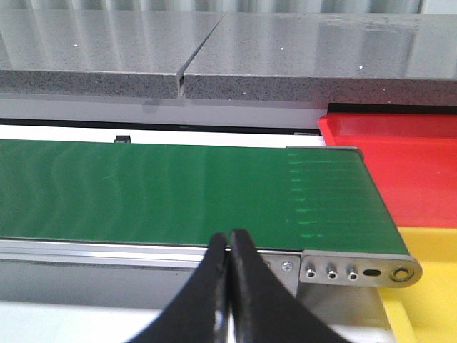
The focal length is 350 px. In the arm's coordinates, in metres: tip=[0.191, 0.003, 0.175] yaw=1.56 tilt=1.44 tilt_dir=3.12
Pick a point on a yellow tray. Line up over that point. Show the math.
Yellow tray: pixel (421, 310)
Spot straight below the gripper: below the image
Gap right in the image: about 0.154 m
Gap up in the image: about 0.107 m
Image right, in the arm's axes = (cos(yaw), sin(yaw)) = (cos(1.56), sin(1.56)) = (0.011, 1.000)
Image up, in the arm's axes = (-sin(yaw), cos(yaw)) = (-1.000, 0.011)
Move = gap right * image right + gap up * image up = 0.154 * (0.011, 1.000) + 0.107 * (-1.000, 0.011) = (-0.105, 0.155) m
Goal = tip + move = (0.191, 0.003) + (-0.105, 0.155) = (0.086, 0.158) m
Length of the move = sqrt((-0.105)^2 + 0.155^2) = 0.187 m
Lined up already (within 0.02 m)? 0.187 >= 0.02, so no
